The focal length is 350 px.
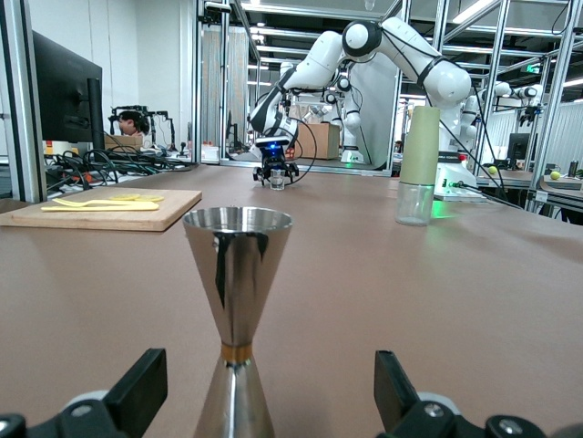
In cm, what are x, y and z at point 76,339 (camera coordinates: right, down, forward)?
(-15.7, 8.4, 25.2)

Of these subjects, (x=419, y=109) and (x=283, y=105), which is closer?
(x=419, y=109)

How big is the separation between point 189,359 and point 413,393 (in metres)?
0.17

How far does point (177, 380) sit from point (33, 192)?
61.9 centimetres

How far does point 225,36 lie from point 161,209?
196.4 centimetres

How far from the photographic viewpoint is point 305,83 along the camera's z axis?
3.992 feet

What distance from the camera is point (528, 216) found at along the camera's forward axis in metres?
0.90

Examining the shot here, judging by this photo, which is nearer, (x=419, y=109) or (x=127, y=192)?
(x=419, y=109)

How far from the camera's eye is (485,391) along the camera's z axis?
8.82 inches

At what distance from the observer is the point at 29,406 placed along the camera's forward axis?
7.43 inches

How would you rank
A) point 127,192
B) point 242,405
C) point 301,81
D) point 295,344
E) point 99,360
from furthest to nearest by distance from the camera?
point 301,81 → point 127,192 → point 295,344 → point 99,360 → point 242,405

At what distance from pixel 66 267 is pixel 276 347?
0.27 m

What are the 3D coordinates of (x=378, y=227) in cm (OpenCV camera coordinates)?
(16.0, 0.9, 67.5)

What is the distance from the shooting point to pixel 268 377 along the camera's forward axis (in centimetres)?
22.5

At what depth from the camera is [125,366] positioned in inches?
8.91

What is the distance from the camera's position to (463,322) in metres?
0.32

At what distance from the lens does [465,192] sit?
111.7 cm

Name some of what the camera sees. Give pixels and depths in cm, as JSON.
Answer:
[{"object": "jigger", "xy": [236, 318], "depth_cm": 14.6}]
